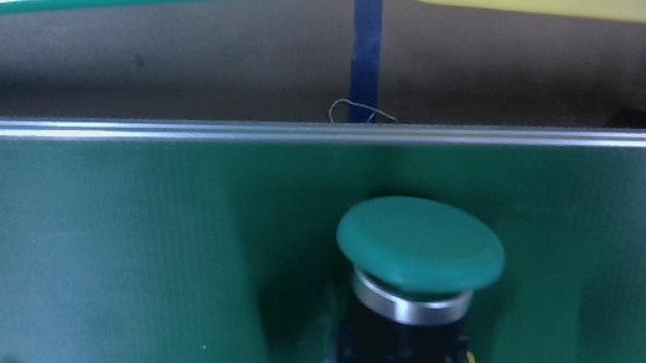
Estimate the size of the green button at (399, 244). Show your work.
Real size: about 4.1 cm
Edges: (338, 240), (502, 251)
Apparent size = sqrt((502 - 338)^2 + (251 - 240)^2) = 164 px
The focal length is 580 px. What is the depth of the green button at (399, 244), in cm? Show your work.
Distance from the camera = focal length * real size / apparent size = 580 * 4.1 / 164 = 14.5 cm
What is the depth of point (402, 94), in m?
0.213
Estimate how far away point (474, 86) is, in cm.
21.3
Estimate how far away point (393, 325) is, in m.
0.139
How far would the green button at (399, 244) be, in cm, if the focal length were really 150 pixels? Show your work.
Distance from the camera = focal length * real size / apparent size = 150 * 4.1 / 164 = 3.8 cm
